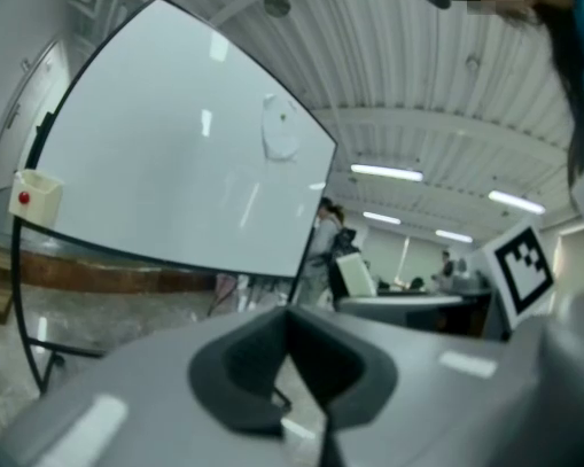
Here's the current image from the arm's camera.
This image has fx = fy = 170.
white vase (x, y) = Not in this picture
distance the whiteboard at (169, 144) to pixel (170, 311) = 1587mm
